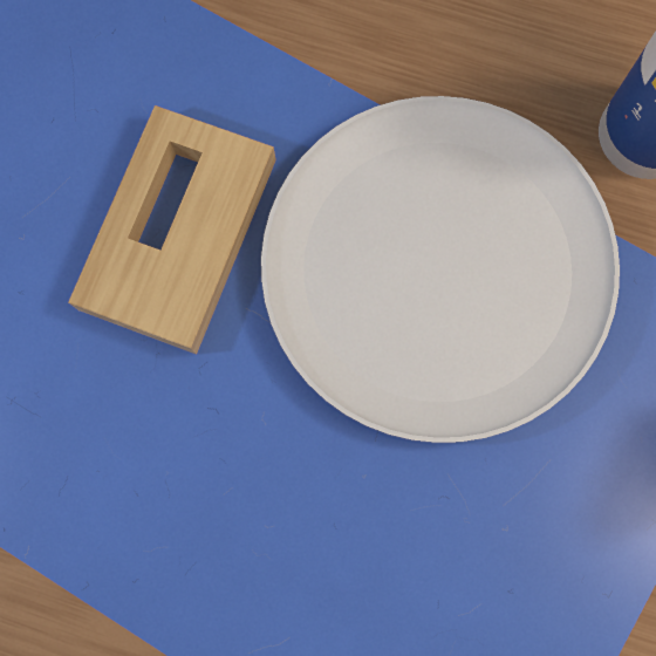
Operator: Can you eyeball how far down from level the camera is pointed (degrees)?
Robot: 79 deg
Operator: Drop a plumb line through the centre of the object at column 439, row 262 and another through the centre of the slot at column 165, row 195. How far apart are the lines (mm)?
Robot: 142 millimetres
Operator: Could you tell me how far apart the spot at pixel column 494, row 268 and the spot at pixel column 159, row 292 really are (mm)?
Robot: 170 millimetres
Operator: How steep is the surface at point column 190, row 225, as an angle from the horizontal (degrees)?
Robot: 0 deg
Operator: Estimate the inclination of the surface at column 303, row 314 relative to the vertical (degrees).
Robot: 69 deg
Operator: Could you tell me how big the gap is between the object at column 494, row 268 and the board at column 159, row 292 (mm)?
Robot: 11 millimetres
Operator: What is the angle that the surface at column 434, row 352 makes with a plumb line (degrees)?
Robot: 90 deg
